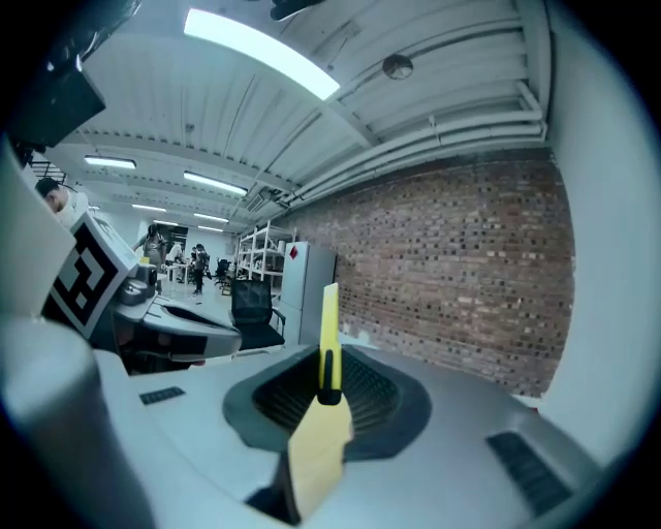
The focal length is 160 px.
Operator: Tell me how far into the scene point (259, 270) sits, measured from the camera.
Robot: 2.80 meters.
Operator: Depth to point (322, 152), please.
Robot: 1.92 meters.
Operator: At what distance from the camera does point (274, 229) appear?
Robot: 2.72 meters.
